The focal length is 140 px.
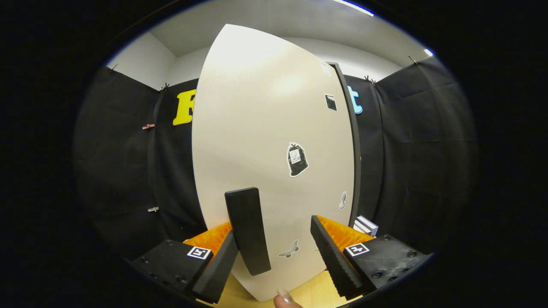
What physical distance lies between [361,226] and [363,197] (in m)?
0.453

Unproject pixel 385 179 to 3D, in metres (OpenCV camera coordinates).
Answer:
(0.776, 0.160, 0.780)

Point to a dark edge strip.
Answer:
(356, 149)

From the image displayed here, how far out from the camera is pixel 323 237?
0.101 metres

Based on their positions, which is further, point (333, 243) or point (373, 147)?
point (373, 147)

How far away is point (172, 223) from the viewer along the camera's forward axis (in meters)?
0.665

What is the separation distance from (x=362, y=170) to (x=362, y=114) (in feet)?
1.436

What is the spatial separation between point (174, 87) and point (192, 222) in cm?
112.6

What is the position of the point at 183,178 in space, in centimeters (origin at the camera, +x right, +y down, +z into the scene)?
(-56.4, 13.1, 70.4)

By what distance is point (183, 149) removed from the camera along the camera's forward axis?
708 millimetres

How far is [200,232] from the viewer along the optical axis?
0.705m

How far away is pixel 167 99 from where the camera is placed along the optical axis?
2.282 ft

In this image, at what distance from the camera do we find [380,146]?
0.795 metres

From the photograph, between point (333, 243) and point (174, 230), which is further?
point (174, 230)

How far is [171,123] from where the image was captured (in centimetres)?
70.1

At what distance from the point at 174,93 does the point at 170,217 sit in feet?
3.323

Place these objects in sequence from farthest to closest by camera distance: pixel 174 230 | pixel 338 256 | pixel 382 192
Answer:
pixel 382 192, pixel 174 230, pixel 338 256

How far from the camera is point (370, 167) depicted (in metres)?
0.802
